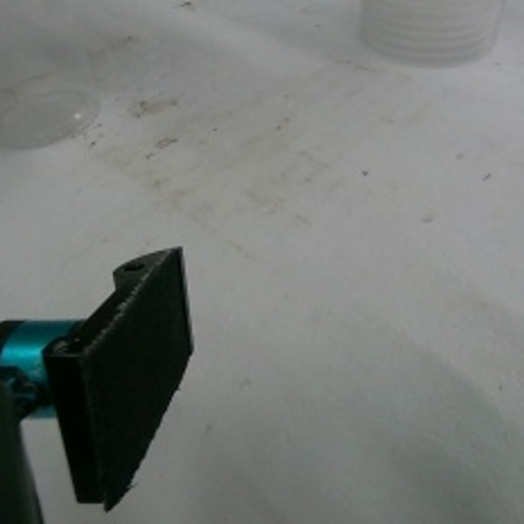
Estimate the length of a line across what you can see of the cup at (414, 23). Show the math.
True size ≈ 6.5 cm
Edges: (362, 23), (498, 23)
Size in pixels = 498 − 362 = 136 px
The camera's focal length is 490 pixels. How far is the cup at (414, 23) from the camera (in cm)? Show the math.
Depth = focal length × true size ÷ size in pixels = 490 × 6.5 ÷ 136 = 23.4 cm
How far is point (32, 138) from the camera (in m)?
0.20
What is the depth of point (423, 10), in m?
0.22
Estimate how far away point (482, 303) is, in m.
0.14
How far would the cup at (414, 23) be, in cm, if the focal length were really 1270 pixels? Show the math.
Depth = focal length × true size ÷ size in pixels = 1270 × 6.5 ÷ 136 = 60.7 cm
